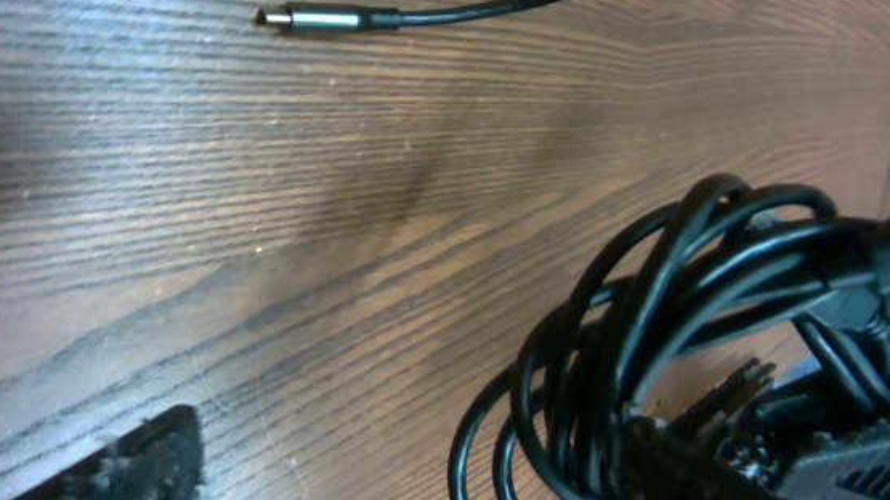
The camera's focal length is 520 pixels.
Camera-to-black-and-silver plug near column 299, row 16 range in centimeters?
roughly 16.2 cm
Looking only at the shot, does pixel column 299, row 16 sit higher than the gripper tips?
yes
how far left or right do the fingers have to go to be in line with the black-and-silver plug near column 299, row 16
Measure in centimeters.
left 3.6 cm
